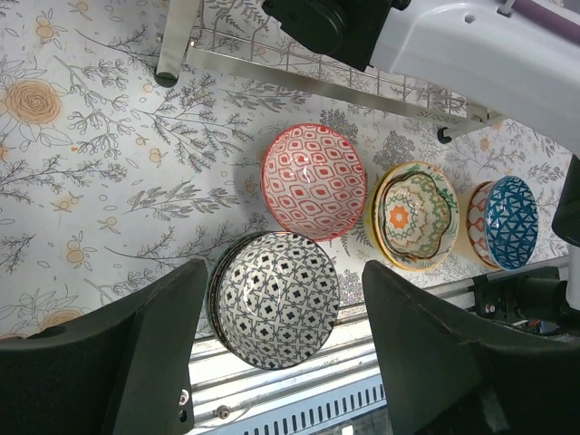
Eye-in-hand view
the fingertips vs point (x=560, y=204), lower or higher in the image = lower
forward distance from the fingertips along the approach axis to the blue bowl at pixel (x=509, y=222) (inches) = 8.6
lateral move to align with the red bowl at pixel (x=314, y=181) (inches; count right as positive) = 1.2
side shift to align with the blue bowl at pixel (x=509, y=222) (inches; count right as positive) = 11.6
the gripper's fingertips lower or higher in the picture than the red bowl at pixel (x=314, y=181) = lower
